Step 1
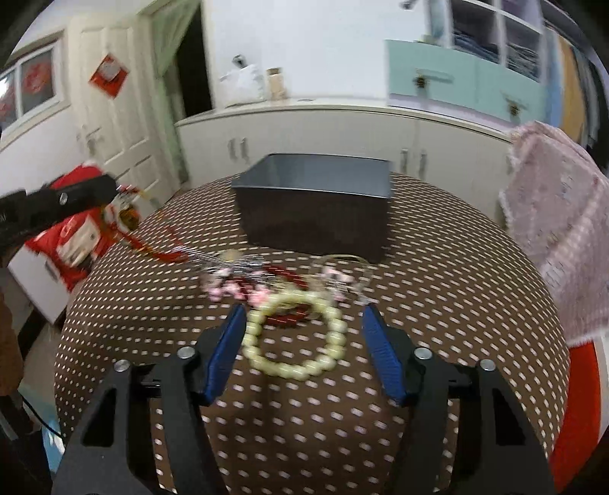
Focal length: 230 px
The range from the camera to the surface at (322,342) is 154mm.
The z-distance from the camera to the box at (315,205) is 190mm.
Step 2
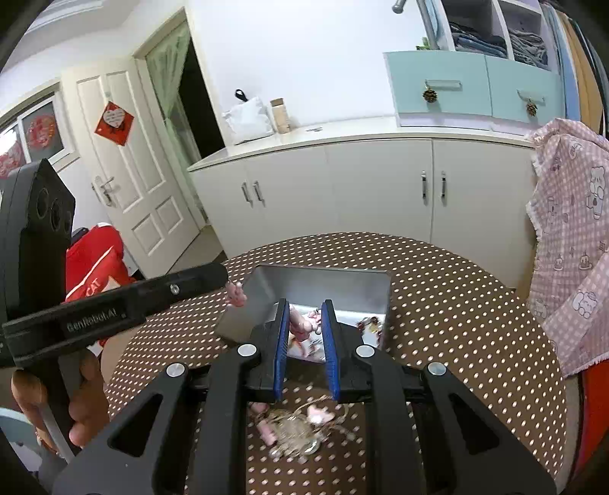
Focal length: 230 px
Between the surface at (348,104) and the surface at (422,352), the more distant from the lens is the surface at (348,104).
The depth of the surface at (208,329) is 278mm.
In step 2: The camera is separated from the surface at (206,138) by 1973mm.
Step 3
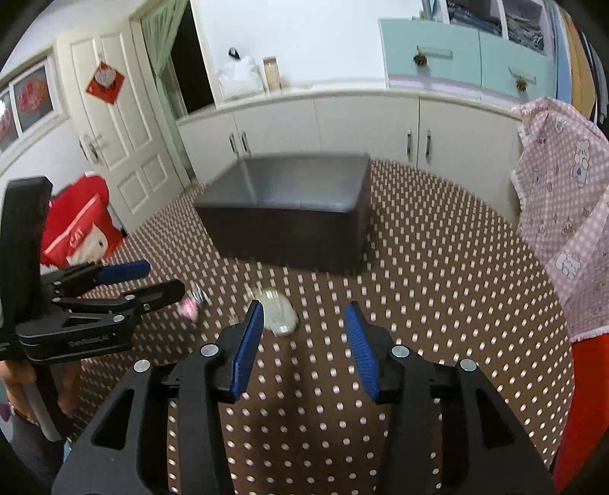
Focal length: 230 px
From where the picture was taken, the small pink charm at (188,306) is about 183mm away.
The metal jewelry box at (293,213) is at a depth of 159mm.
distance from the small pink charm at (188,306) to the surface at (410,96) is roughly 819mm
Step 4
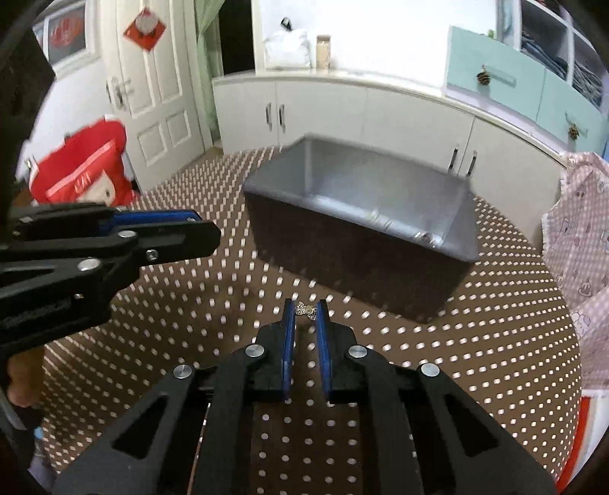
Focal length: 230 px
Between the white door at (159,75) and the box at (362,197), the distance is 1947mm.
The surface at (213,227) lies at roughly 107mm from the camera.
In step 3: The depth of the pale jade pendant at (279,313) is 164mm.
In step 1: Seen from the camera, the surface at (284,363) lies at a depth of 143mm.
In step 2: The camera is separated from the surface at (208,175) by 1060mm.
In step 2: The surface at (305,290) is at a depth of 249mm.
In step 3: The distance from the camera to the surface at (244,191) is 183mm.
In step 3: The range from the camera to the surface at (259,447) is 103mm.
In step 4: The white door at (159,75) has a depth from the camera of 1164mm.
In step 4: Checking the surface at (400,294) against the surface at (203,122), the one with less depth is the surface at (400,294).
